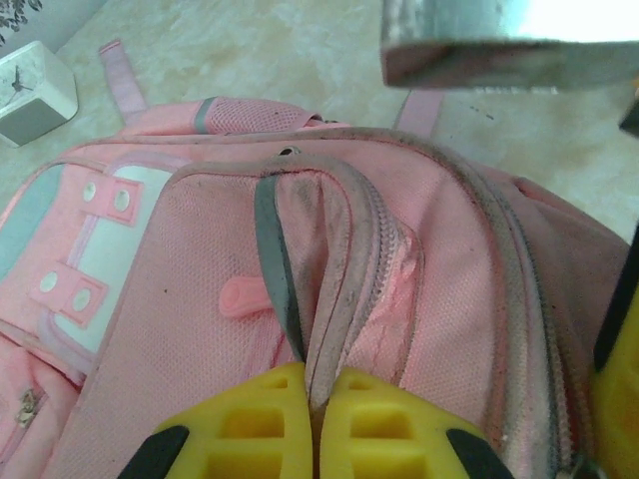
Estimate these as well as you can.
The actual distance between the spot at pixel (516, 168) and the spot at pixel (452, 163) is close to eight inches.
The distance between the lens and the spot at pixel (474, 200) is four inches.
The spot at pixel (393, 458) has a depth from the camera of two inches.
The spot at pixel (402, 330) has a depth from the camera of four inches.
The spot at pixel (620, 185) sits ten inches from the camera.
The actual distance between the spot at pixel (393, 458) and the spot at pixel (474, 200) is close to three inches.
